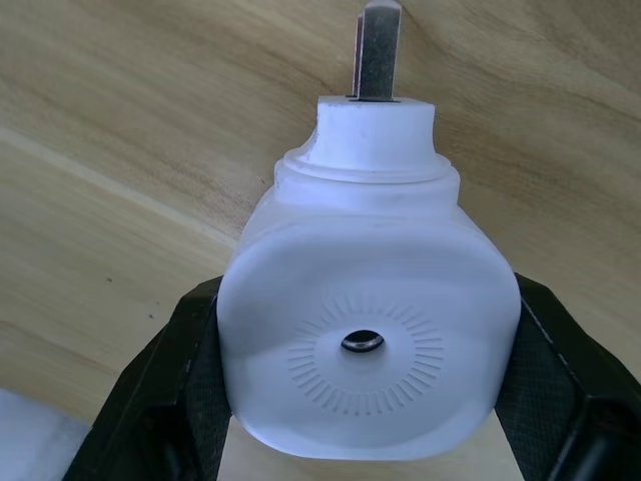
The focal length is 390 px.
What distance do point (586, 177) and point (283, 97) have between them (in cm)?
7.6

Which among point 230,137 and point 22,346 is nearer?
point 230,137

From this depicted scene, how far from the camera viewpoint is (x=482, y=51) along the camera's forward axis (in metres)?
0.09

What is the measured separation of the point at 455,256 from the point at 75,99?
9.5 centimetres

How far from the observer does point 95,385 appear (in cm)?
12.8

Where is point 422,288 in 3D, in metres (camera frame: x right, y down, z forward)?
(0.018, 0.009, 0.069)

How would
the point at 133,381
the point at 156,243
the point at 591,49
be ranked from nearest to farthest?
the point at 133,381, the point at 591,49, the point at 156,243

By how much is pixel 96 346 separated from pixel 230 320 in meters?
0.08

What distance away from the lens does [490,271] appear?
69 mm

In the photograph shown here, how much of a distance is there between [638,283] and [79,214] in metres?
0.15

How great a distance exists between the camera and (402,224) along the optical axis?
0.216 ft

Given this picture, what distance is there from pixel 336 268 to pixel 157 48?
0.07 m

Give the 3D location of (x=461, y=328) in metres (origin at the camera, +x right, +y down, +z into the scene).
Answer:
(0.026, 0.017, 0.072)

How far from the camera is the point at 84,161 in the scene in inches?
3.97

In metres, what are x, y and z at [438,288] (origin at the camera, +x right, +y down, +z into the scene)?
(0.021, 0.009, 0.069)

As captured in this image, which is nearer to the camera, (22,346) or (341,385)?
(341,385)

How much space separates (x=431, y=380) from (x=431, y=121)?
0.166 ft

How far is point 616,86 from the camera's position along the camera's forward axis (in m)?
0.09

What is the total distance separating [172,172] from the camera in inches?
3.96

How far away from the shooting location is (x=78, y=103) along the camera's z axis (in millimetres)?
95

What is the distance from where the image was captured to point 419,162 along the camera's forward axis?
72mm

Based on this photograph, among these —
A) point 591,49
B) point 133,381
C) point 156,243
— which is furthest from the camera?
point 156,243

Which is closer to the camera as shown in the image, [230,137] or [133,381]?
[133,381]
